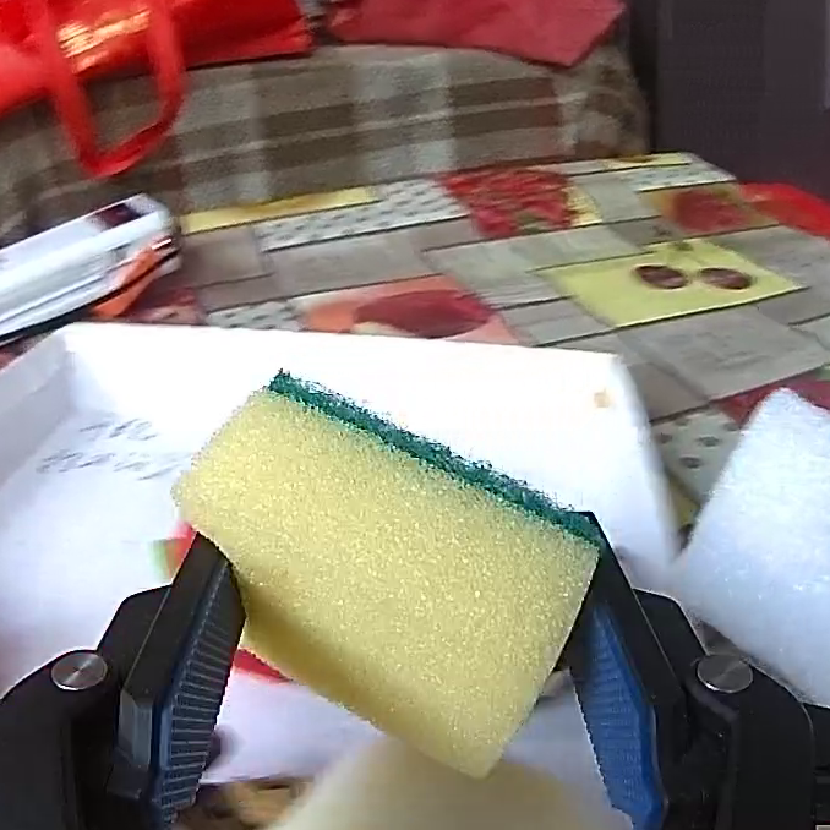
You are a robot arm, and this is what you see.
1. What's the yellow sponge at (x=416, y=585)'s width? A rough figure will do.
My estimate is 39 mm.
2. Depth estimate for the yellow sponge at (x=416, y=585), please. A rough figure will do.
91 mm.
